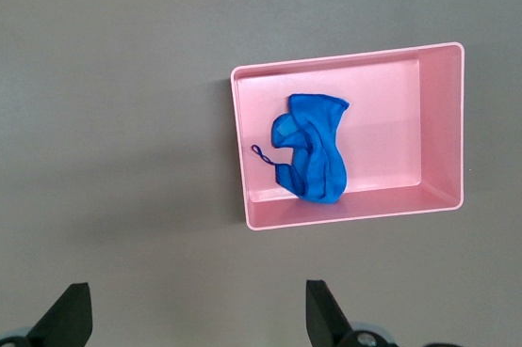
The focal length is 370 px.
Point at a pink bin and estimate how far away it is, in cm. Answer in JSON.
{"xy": [442, 131], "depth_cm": 55.9}
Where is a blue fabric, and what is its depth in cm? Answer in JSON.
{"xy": [315, 154], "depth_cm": 58.4}
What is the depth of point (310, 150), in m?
0.587
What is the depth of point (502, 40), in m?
0.580
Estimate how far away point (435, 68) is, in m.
0.554
